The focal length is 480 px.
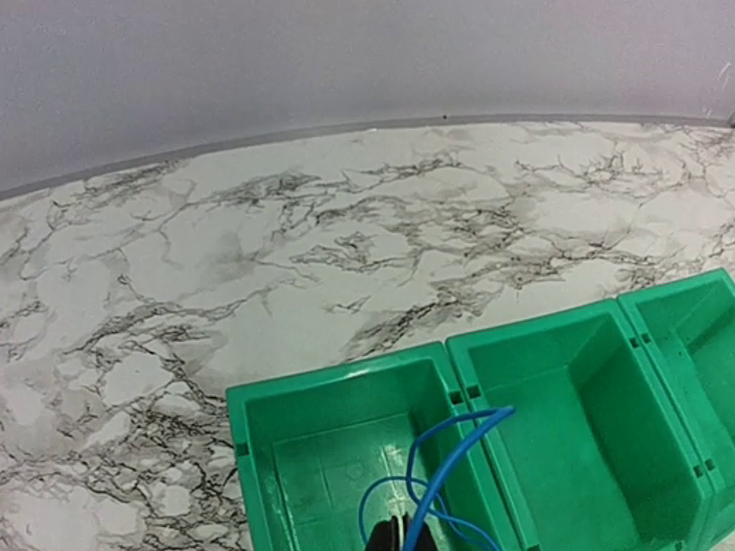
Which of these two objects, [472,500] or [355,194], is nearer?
[472,500]

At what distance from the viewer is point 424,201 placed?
0.434 meters

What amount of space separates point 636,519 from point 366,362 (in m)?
0.215

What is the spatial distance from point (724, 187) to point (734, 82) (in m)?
0.228

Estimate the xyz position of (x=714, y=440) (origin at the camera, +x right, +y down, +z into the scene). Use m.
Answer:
(0.274, 0.129, 0.292)

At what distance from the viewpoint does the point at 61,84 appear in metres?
0.385

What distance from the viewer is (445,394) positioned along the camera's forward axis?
239 millimetres

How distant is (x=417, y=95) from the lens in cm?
50.5

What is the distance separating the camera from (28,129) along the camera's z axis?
41.0cm

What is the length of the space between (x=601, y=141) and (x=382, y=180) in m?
0.281

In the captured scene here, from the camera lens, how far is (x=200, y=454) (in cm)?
29.1

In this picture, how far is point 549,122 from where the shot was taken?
21.02 inches

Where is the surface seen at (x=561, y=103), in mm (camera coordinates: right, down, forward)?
(244, -221, 548)

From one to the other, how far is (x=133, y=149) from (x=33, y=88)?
134mm

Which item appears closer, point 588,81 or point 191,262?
point 191,262

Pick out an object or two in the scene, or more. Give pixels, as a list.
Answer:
- thin blue cable (431, 498)

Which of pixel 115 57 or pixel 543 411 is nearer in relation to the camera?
pixel 543 411

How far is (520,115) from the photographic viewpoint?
542mm
